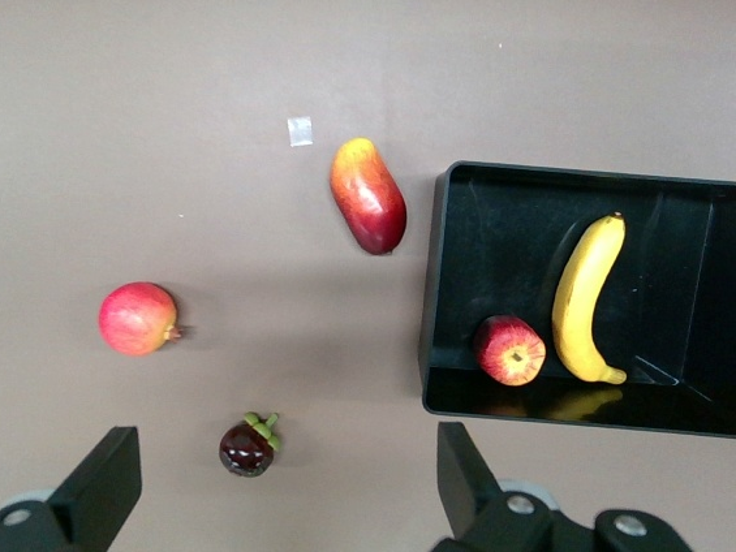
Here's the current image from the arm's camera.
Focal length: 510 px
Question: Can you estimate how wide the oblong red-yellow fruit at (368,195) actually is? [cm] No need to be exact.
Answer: approx. 6 cm

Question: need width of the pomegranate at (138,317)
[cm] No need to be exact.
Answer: approx. 8 cm

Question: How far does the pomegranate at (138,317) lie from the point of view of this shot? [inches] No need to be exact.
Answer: approx. 20 in

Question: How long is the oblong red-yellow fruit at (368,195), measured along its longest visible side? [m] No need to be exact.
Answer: approx. 0.12 m

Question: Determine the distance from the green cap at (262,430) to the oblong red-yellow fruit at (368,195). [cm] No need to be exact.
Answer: approx. 29 cm

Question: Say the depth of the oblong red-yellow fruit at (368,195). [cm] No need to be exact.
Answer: approx. 50 cm

